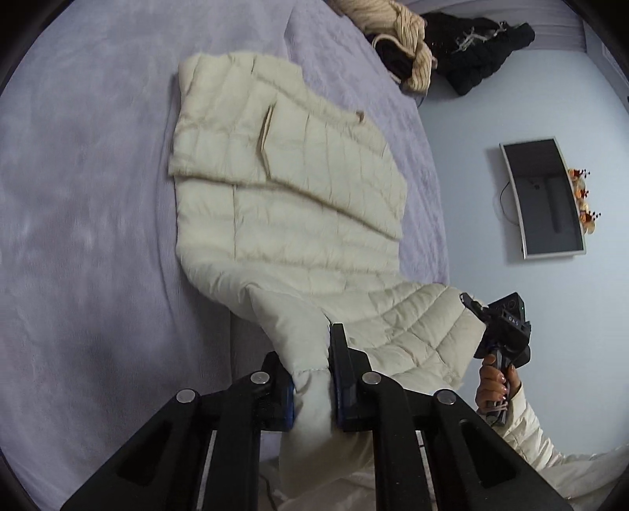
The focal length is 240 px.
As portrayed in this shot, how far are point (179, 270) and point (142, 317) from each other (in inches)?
2.23

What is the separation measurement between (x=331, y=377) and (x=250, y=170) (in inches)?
8.43

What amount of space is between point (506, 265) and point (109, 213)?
1634mm

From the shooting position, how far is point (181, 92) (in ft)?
0.565

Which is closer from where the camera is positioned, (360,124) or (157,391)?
(157,391)

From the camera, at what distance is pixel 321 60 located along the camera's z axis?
0.388m

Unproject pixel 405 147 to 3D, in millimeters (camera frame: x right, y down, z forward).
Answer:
(267, -361, 624)

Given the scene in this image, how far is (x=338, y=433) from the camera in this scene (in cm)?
7.0

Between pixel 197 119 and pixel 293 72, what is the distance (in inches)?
8.21

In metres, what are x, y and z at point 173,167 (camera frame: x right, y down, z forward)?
(-0.127, -0.090, 0.177)

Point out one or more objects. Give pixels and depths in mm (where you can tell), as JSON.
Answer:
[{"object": "lilac blanket", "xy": [79, 197]}, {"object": "black garment", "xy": [484, 47]}, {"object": "jacket", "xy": [283, 220], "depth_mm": 265}, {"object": "beige striped garment", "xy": [411, 27]}]

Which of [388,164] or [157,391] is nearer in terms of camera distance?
[157,391]

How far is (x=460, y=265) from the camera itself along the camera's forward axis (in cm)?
133.3

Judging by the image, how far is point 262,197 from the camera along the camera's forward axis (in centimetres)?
24.9

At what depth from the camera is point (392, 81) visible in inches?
27.36

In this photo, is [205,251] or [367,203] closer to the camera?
[205,251]

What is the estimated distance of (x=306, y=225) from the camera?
0.287 m

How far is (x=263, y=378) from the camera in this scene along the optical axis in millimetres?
79
